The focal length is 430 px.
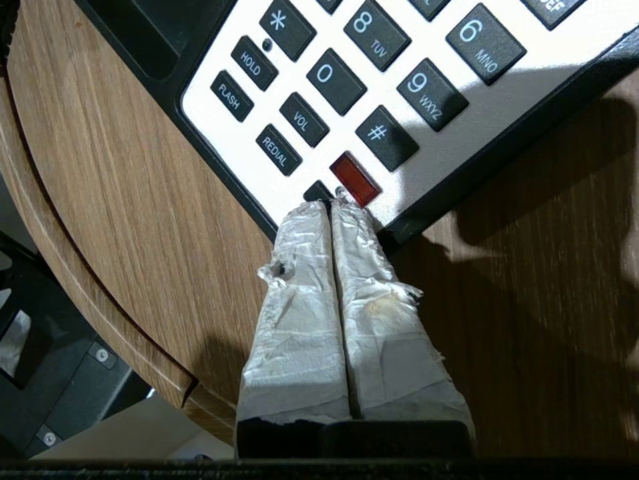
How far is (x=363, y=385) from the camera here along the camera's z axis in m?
0.076

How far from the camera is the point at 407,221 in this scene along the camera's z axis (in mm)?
118

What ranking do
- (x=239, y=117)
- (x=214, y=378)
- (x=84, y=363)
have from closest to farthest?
(x=239, y=117)
(x=214, y=378)
(x=84, y=363)

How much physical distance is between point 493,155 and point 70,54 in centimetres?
18.8

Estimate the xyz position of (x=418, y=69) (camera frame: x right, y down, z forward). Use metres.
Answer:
(0.023, -0.040, 0.104)

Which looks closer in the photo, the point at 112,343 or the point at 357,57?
the point at 357,57

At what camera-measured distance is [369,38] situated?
10.6 cm

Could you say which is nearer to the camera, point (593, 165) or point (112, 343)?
point (593, 165)

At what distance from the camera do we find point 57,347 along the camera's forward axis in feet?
1.294

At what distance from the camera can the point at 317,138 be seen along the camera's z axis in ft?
0.394

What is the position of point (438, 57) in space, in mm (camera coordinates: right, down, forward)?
(27, -43, 102)

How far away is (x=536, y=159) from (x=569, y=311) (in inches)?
1.97

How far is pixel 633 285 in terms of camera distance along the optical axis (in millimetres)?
135

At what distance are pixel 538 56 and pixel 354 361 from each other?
0.074 m

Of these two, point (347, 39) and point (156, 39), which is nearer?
point (347, 39)

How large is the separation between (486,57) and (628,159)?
2.48 inches

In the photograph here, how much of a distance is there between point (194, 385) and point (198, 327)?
3.1cm

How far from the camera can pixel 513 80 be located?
0.318 ft

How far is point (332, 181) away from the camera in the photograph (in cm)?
12.4

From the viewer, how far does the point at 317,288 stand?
9.4 cm

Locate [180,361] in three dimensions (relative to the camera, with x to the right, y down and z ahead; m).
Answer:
(-0.068, 0.059, 0.206)

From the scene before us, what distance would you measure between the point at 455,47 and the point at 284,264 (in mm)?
63

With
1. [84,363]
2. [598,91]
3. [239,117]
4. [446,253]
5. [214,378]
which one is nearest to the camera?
[598,91]
